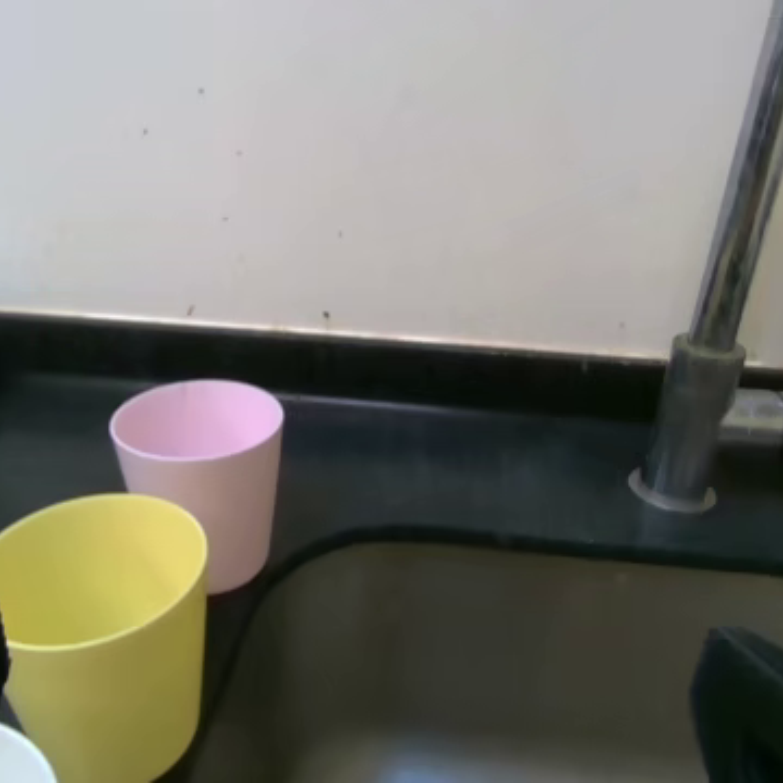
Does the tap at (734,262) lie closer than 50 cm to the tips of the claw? Yep
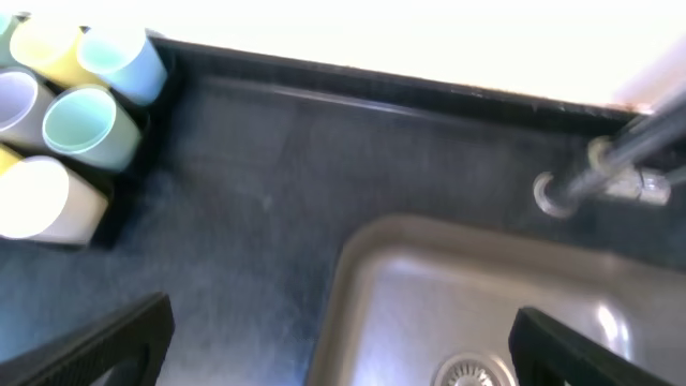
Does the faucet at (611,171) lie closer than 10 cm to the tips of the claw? Nope
